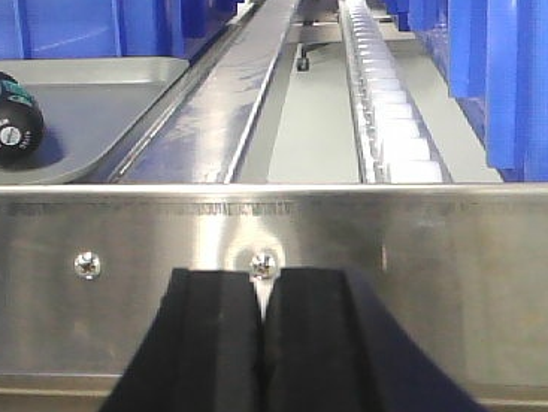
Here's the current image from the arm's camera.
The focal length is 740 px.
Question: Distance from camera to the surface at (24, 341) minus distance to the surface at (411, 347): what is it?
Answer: My estimate is 0.146 metres.

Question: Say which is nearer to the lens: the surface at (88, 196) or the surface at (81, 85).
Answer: Should be the surface at (88, 196).

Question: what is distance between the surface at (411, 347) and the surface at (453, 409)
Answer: About 0.013 metres apart.

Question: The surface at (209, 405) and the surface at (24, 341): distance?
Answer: About 0.173 metres apart.

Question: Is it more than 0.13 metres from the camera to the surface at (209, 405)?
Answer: no

